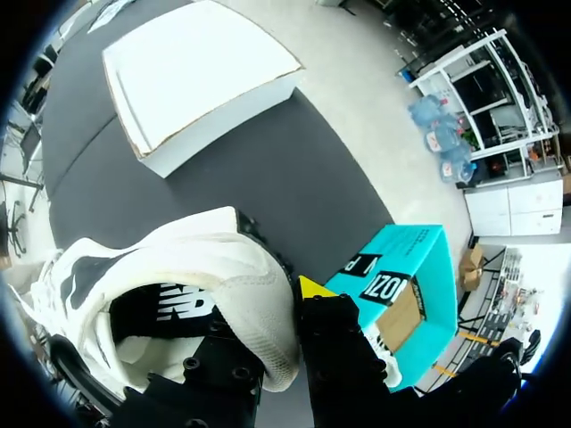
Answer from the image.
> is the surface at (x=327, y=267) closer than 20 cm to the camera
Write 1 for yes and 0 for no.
0
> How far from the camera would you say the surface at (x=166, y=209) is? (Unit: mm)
275 mm
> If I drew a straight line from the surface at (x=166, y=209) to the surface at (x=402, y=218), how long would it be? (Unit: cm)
167.1 cm
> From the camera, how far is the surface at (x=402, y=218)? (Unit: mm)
1425 mm
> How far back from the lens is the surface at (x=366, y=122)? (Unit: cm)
138.4 cm
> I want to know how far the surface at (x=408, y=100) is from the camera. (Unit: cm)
161.8 cm
